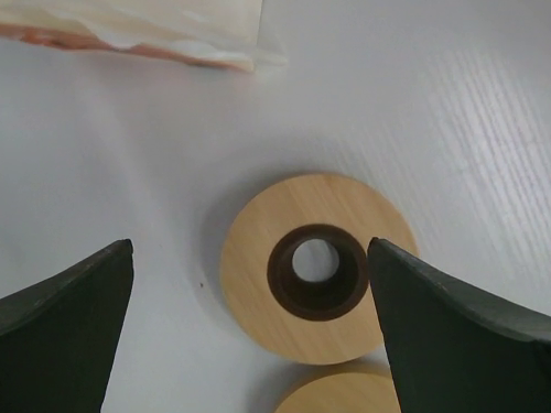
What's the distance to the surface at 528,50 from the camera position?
0.258 m
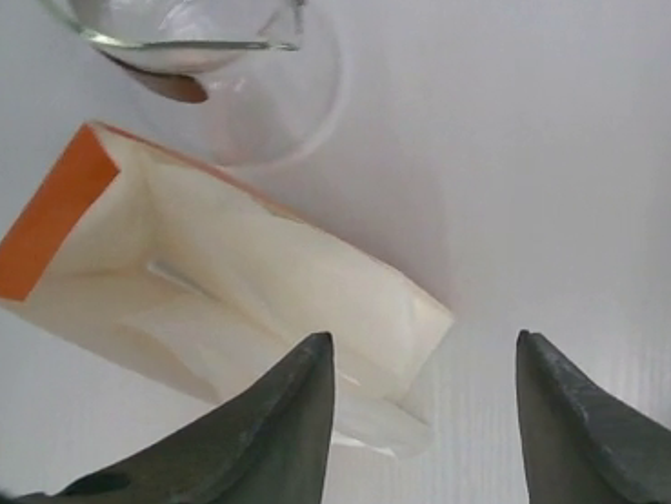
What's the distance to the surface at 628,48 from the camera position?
0.313 m
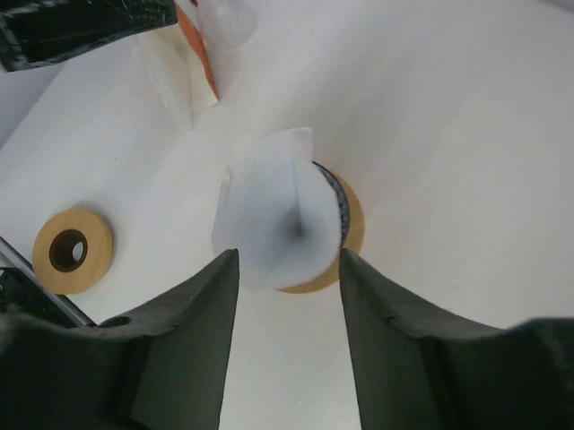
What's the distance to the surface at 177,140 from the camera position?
0.518 m
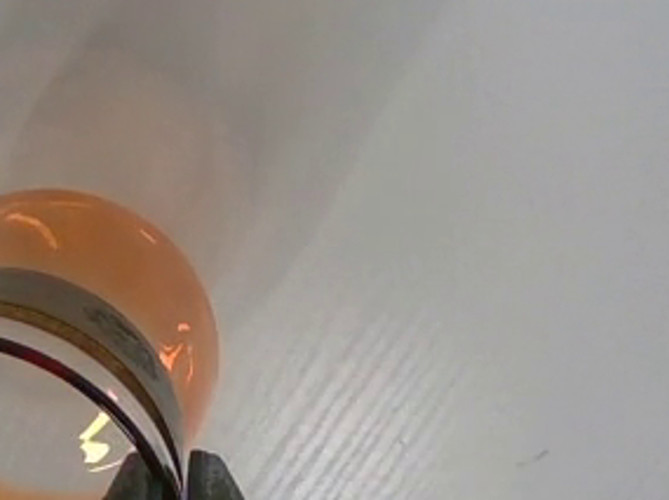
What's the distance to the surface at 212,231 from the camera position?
0.283 m
